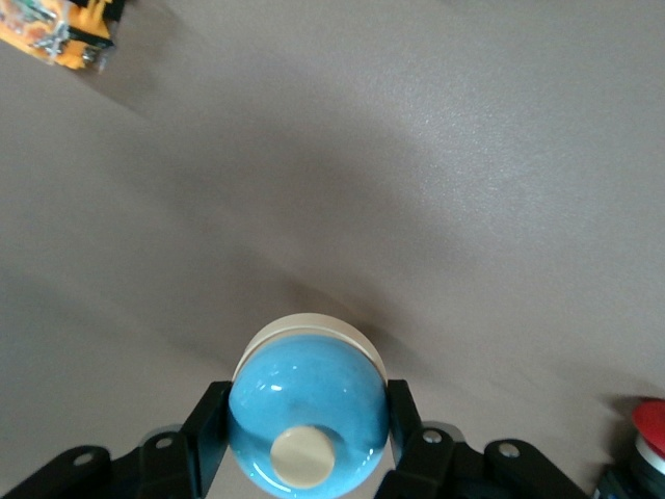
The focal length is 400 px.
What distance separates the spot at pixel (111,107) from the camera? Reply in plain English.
From the viewpoint of this photo, the spot at pixel (111,107) is 6.7 in away.
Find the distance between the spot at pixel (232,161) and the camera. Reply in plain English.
The distance from the camera to the spot at pixel (232,161) is 6.8 in.
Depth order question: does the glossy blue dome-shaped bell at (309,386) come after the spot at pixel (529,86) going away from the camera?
no
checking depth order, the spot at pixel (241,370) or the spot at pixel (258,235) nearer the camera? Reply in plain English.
The nearer to the camera, of the spot at pixel (241,370) and the spot at pixel (258,235), is the spot at pixel (241,370).
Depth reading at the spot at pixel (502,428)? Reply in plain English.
The distance from the camera to the spot at pixel (502,428) is 7.6 in.
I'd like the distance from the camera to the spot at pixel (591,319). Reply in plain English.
The distance from the camera to the spot at pixel (591,319) is 6.9 in.
